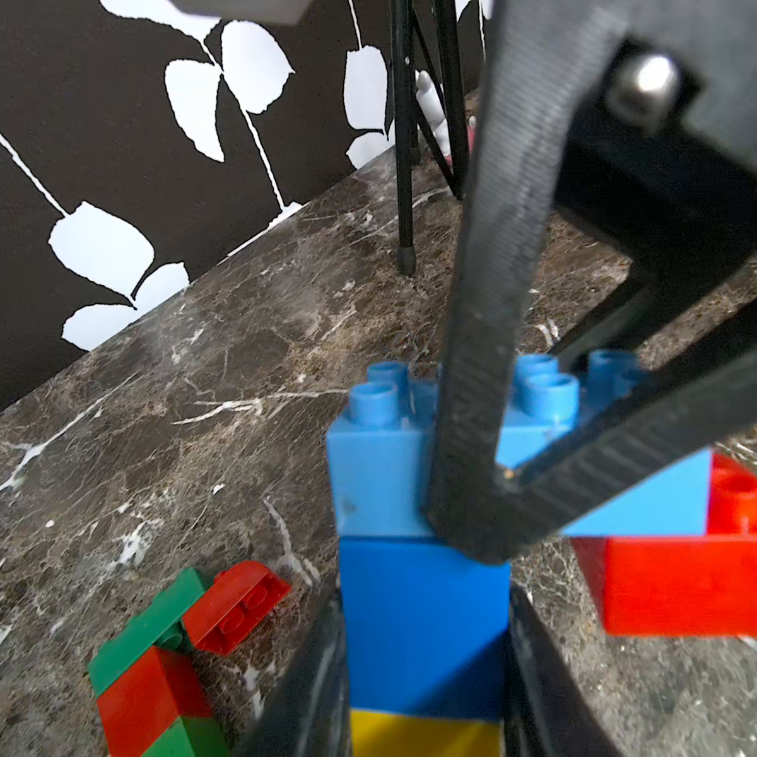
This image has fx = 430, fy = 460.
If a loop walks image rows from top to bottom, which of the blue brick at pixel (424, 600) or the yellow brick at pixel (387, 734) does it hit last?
the yellow brick
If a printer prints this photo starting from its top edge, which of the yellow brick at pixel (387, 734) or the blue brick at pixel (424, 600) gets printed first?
the blue brick
